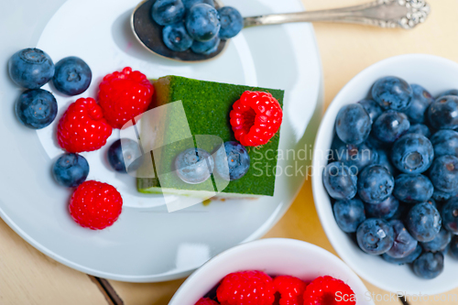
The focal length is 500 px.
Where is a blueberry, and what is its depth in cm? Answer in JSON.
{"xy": [30, 68], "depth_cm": 16.9}
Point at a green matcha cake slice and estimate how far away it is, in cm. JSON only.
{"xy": [207, 122], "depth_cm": 18.1}
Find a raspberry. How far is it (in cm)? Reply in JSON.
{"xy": [125, 96], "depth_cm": 17.9}
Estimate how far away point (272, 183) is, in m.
0.19
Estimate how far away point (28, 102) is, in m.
0.17
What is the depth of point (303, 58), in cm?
19.7
